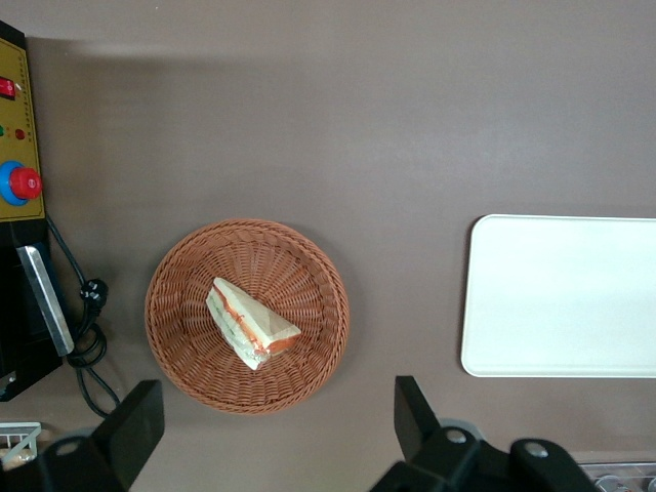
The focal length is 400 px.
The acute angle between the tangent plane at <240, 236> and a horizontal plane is 54°.
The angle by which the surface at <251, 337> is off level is 41°.
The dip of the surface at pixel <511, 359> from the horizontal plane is 0°.
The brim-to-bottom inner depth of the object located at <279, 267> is 47 millimeters.
